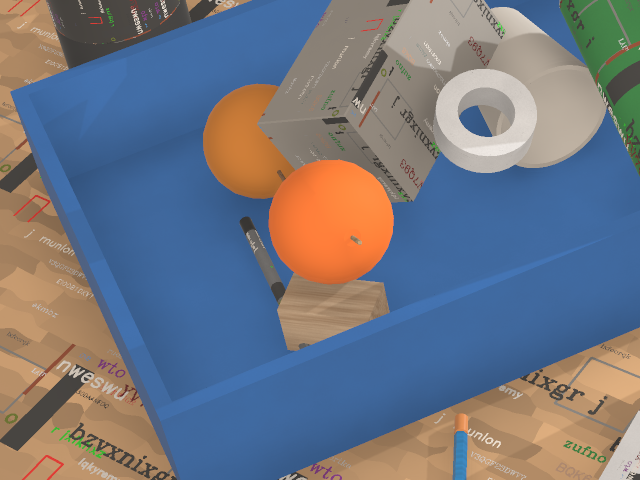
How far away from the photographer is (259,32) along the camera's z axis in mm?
1213

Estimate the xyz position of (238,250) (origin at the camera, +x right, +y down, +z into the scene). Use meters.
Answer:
(-0.048, 0.006, 1.153)

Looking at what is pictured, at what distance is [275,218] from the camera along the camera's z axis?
1.05 m

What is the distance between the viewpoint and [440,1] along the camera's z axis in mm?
1111

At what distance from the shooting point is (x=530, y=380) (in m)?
1.05

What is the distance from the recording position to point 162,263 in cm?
115.7

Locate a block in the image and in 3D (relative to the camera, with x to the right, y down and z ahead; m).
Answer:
[327,308], at (0.004, 0.037, 1.061)

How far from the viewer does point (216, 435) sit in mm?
989

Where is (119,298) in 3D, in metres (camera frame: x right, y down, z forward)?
(-0.106, 0.031, 1.036)

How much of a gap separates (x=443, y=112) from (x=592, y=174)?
0.12m

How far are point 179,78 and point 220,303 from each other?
0.17m

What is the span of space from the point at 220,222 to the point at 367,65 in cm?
15.7

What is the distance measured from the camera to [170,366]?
43.10 inches

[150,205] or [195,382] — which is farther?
[150,205]

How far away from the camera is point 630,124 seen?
1076mm

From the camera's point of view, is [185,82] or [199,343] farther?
[185,82]

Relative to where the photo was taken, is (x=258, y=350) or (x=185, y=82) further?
(x=185, y=82)

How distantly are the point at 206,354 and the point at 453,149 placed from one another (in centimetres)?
17.9
